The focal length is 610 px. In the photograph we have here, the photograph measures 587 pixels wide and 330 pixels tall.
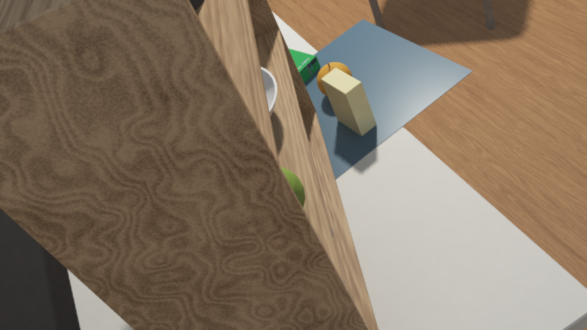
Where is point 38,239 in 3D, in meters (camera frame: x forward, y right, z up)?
(0.473, -0.199, -0.059)

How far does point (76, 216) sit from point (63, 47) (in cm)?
14.9

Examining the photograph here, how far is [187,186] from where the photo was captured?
0.458 metres

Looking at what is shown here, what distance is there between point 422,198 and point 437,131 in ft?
3.272

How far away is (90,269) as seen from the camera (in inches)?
19.89

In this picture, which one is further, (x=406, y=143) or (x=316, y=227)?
(x=406, y=143)

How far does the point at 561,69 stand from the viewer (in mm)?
1800

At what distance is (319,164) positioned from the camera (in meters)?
0.964

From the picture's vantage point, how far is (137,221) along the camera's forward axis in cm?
47.6

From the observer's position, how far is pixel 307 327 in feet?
2.013

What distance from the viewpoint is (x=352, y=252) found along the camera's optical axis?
2.710 feet

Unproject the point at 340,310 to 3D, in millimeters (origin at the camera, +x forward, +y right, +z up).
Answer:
(602, 47, -145)

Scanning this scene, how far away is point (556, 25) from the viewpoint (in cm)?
193.5

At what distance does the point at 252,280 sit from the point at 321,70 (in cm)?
57.4

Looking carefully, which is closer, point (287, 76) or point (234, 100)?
point (234, 100)

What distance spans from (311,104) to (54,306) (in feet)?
2.203

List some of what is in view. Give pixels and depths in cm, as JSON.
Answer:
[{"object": "box", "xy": [348, 101], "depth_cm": 92.8}]

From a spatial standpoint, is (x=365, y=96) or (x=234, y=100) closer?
(x=234, y=100)
